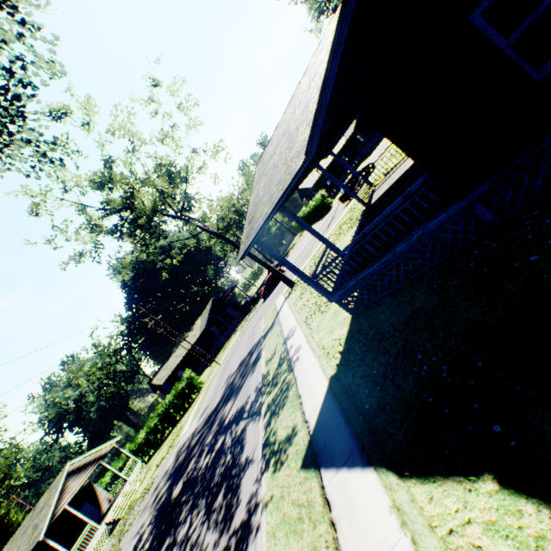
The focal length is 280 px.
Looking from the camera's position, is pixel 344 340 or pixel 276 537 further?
pixel 344 340

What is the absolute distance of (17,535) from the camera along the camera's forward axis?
24219 millimetres

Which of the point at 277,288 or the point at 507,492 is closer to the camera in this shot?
the point at 507,492

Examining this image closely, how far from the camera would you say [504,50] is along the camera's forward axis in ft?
15.1

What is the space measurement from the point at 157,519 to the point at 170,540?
433 centimetres

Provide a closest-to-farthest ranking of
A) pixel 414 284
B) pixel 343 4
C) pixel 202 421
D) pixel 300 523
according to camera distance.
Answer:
pixel 343 4, pixel 300 523, pixel 414 284, pixel 202 421

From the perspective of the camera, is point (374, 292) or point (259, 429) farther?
point (259, 429)

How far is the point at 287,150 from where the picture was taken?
8492 millimetres

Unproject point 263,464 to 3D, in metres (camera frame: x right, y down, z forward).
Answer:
(-0.35, 5.69, 8.29)

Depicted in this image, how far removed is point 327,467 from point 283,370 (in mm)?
6416

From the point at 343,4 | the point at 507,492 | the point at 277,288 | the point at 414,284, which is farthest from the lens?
the point at 277,288

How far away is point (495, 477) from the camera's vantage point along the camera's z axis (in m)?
3.37

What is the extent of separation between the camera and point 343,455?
568 centimetres

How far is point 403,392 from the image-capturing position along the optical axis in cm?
554

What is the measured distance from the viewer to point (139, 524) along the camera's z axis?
17125 millimetres

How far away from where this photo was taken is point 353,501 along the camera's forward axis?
4.77m

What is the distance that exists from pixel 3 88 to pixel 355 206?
23.5 meters

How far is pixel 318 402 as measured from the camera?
793cm

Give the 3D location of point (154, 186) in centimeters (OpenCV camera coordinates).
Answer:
(-860, -634, 1959)

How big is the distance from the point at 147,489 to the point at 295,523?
74.8 ft

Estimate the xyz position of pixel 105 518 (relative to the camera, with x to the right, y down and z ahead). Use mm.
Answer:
(-15304, 21891, 24797)

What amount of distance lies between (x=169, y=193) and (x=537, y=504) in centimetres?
2182

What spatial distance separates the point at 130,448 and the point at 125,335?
3111cm
